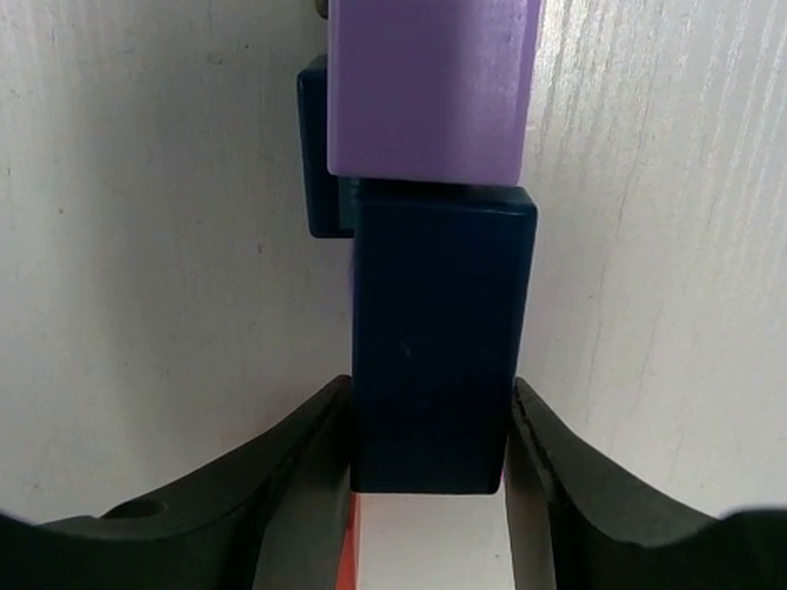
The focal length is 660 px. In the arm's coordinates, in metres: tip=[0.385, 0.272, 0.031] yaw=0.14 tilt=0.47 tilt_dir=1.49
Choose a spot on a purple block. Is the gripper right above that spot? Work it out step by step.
Purple block: pixel (429, 49)
Going straight down, the gripper lands at: (429, 390)
Offset right in the picture ≈ -0.002 m
Offset up in the picture ≈ 0.074 m
Picture right, in the arm's axes = (cos(yaw), sin(yaw)) = (cos(0.14), sin(0.14)) = (0.990, 0.140)
Picture up, in the arm's axes = (-sin(yaw), cos(yaw)) = (-0.140, 0.990)
Move = offset right * picture right + offset up * picture up = -0.002 * (0.990, 0.140) + 0.074 * (-0.140, 0.990) = (-0.012, 0.073) m
Goal = tip + move = (0.385, 0.272) + (-0.012, 0.073) = (0.373, 0.345) m
Distance to move = sqrt((-0.012)^2 + 0.073^2) = 0.074 m
Lined up (within 0.02 m)? 0.074 >= 0.02, so no
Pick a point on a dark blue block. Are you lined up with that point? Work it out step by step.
Dark blue block: pixel (441, 250)
Going straight down, the gripper lands at: (429, 390)
Offset right in the picture ≈ 0.000 m
Offset up in the picture ≈ 0.042 m
Picture right, in the arm's axes = (cos(yaw), sin(yaw)) = (cos(0.14), sin(0.14)) = (0.990, 0.140)
Picture up, in the arm's axes = (-sin(yaw), cos(yaw)) = (-0.140, 0.990)
Move = offset right * picture right + offset up * picture up = 0.000 * (0.990, 0.140) + 0.042 * (-0.140, 0.990) = (-0.006, 0.042) m
Goal = tip + move = (0.385, 0.272) + (-0.006, 0.042) = (0.379, 0.314) m
Distance to move = sqrt((-0.006)^2 + 0.042^2) = 0.042 m
Lined up (within 0.02 m)? 0.042 >= 0.02, so no
